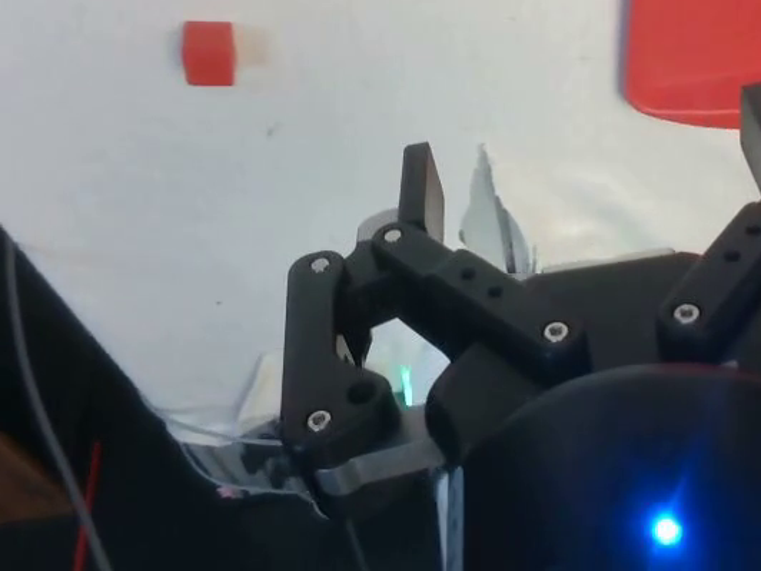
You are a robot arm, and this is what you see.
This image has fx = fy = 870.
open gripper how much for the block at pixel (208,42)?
Around 1.2 inches

